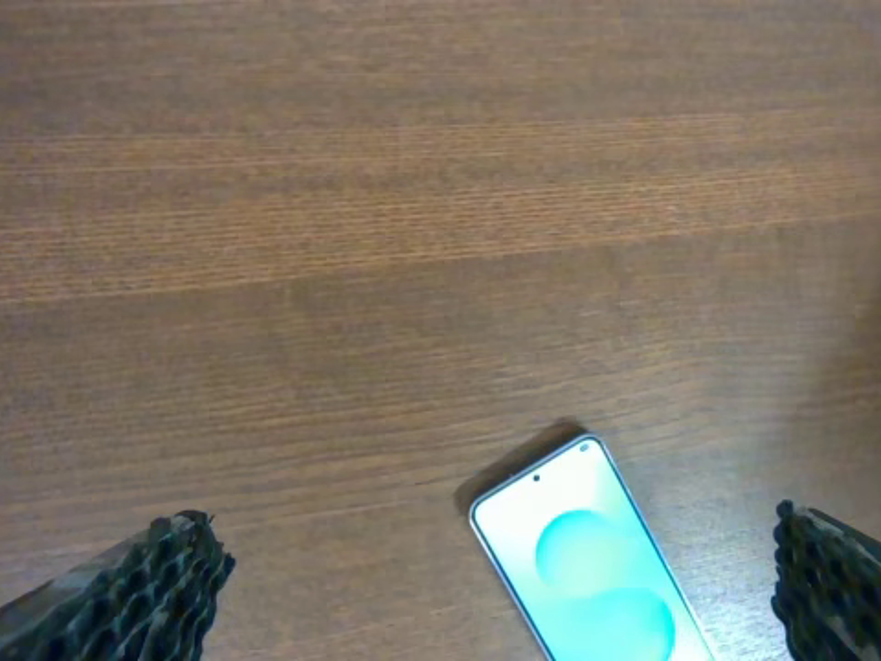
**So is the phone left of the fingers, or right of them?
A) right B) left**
A)

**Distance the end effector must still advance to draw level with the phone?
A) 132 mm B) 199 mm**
A)

